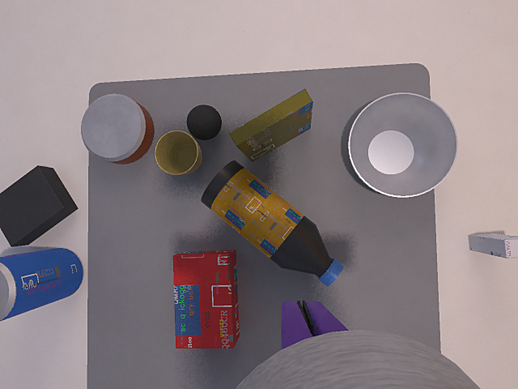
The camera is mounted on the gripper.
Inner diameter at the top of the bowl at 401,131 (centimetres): 10.9 centimetres
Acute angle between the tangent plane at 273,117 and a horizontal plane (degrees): 1 degree
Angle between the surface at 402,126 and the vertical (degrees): 50 degrees
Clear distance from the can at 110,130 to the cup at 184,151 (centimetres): 3.0 centimetres
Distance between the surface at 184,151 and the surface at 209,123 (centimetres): 6.1 centimetres
